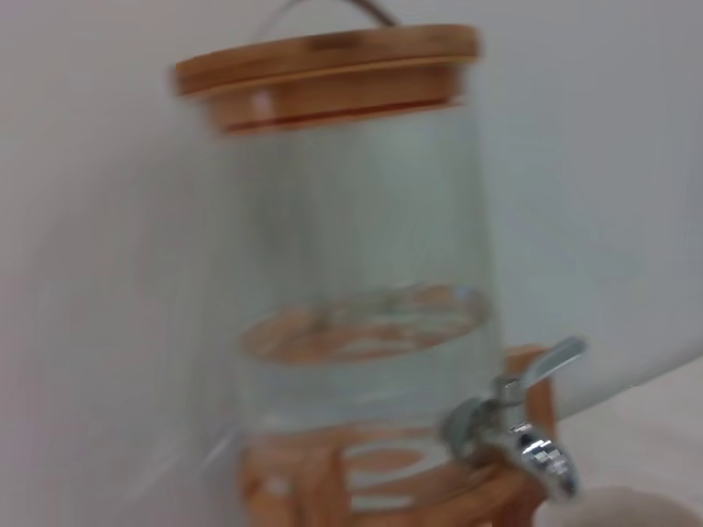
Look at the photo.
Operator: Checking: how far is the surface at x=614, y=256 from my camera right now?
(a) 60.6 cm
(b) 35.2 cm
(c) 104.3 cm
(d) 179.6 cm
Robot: a
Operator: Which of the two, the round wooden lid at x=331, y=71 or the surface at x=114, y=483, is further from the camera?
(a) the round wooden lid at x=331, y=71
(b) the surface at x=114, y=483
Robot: b
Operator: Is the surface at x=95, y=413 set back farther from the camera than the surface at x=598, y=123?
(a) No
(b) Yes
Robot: a
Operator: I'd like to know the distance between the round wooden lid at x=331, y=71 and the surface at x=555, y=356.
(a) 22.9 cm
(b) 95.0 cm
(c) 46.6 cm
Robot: a
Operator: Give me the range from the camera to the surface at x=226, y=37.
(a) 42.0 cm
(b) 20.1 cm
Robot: a
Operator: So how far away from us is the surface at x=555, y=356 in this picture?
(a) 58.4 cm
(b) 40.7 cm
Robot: b
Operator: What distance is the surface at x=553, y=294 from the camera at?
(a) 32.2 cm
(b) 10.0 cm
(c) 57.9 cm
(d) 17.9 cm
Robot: c
